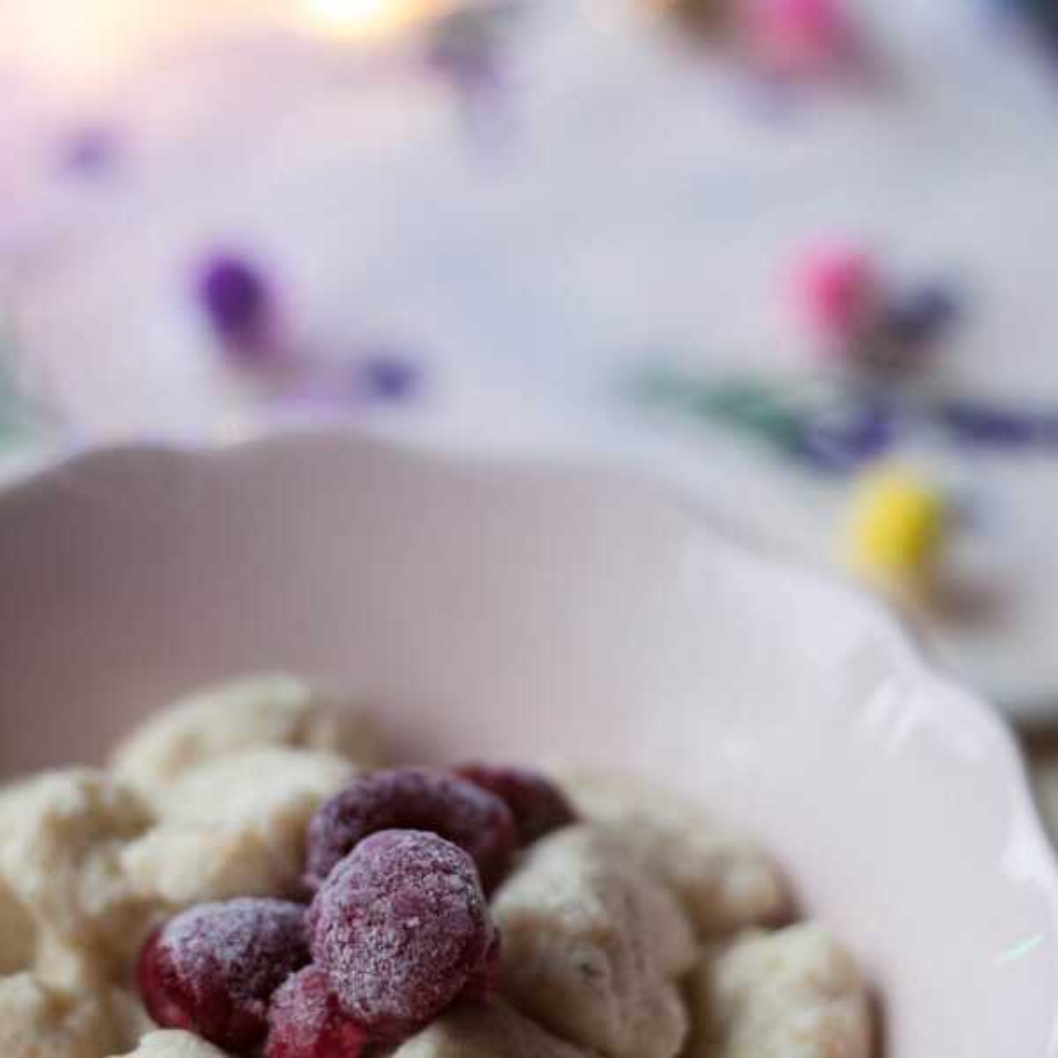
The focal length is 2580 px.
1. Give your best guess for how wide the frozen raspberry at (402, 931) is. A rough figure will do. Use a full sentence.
The estimated width of the frozen raspberry at (402, 931) is 0.02 m.
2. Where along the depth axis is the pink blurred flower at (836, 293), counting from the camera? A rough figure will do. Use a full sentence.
Along the camera's viewing axis, the pink blurred flower at (836, 293) is 0.41 m out.
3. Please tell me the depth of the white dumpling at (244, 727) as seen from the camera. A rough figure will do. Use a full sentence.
The distance from the camera to the white dumpling at (244, 727) comes out to 0.31 m.
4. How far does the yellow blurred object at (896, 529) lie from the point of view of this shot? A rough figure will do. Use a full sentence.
The camera sees the yellow blurred object at (896, 529) at a depth of 0.37 m.
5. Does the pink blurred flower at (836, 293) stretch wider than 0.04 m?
No
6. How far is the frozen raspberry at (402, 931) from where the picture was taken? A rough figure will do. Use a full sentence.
The frozen raspberry at (402, 931) lies at roughly 0.26 m from the camera.
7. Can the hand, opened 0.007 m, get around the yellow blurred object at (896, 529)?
No
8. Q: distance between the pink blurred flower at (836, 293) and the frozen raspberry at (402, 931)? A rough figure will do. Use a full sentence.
Going straight from the pink blurred flower at (836, 293) to the frozen raspberry at (402, 931) covers 0.18 m.
